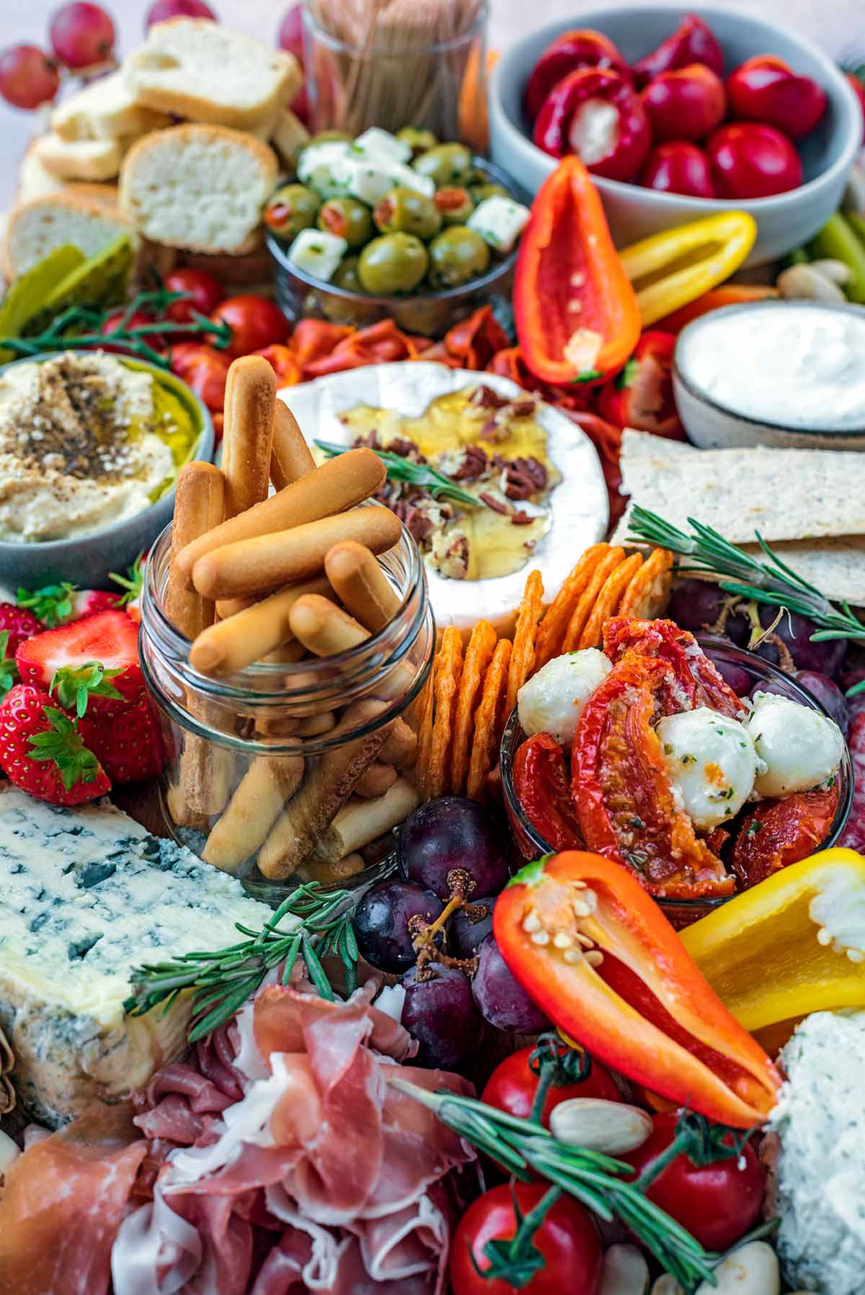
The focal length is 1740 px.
The estimate for the length of the red bell pepper half at x=628, y=986 is 3.5 inches.
The physical width of the glass jar of breadsticks comes out to 3.1 inches.
The estimated length of the glass jar of breadsticks is 5.7 inches.
The estimated depth of the rosemary sprig at x=572, y=1177 from the camera is 16.5 inches.
Width-wise, the red bell pepper half at x=628, y=986 comes in at 1.4 inches.
The small glass bowl at x=725, y=665 is roughly 3.9 inches across.
